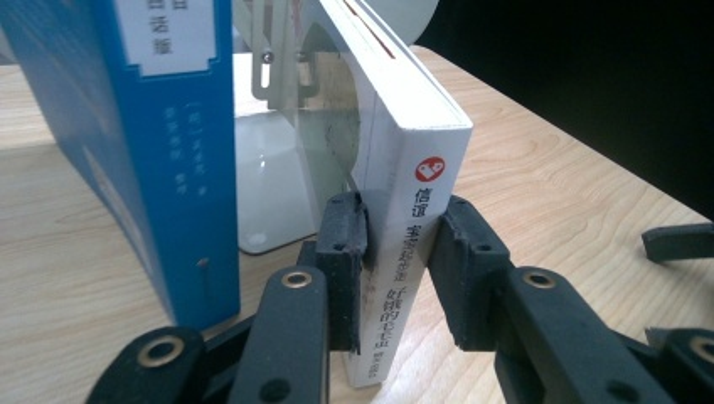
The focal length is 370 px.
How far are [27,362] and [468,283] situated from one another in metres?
0.168

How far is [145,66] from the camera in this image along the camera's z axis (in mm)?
81

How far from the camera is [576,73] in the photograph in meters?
0.895

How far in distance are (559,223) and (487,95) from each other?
0.217m

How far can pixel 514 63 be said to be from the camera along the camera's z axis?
1.101 metres

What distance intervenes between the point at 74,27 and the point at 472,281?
4.20 inches

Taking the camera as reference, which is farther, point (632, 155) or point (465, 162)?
point (632, 155)

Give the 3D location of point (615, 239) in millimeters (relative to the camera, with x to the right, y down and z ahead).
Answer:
(200, 30, 280)

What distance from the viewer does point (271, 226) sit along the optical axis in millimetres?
213

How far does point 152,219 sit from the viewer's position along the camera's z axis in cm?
10.8

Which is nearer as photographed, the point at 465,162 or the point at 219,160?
the point at 219,160

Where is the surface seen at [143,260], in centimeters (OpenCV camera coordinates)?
(-9.3, 2.6, 15.8)

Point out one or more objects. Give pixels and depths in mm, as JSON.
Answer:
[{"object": "white book", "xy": [404, 169], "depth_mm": 75}]

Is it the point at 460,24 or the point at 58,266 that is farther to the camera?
the point at 460,24

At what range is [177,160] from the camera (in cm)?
10.1

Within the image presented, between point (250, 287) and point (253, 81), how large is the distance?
17.3cm

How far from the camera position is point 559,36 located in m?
0.939

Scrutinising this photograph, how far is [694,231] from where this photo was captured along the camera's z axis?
242 mm
